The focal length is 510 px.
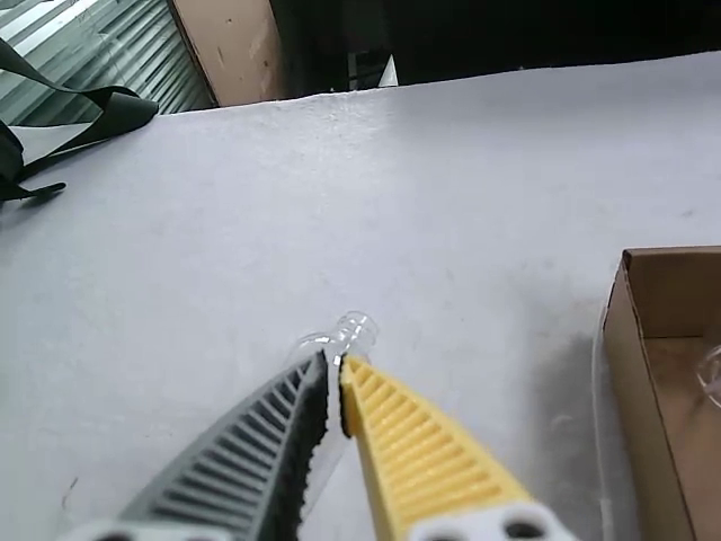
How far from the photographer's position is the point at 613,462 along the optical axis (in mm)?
200

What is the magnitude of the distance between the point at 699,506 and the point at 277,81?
1310mm

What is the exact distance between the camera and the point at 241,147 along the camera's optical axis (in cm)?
42.5

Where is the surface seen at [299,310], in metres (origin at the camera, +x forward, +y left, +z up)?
(0.282, 0.034, -0.021)

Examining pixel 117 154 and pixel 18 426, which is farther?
pixel 117 154

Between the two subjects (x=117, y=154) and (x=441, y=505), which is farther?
(x=117, y=154)

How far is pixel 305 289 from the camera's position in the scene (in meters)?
0.292

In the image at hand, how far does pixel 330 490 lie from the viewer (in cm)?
20.8

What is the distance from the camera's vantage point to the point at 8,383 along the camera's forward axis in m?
0.279

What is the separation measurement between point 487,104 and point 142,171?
0.287 meters

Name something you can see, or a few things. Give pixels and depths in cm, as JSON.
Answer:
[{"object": "black strap", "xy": [117, 114], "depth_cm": 48.2}]

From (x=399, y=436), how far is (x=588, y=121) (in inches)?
13.20

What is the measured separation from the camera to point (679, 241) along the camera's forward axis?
27.5 cm

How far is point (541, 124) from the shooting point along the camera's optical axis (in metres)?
0.373

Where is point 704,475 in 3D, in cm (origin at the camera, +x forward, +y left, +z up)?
(19.0, -12.9, -7.5)

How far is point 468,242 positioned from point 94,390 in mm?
219

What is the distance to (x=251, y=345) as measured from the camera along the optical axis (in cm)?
26.9
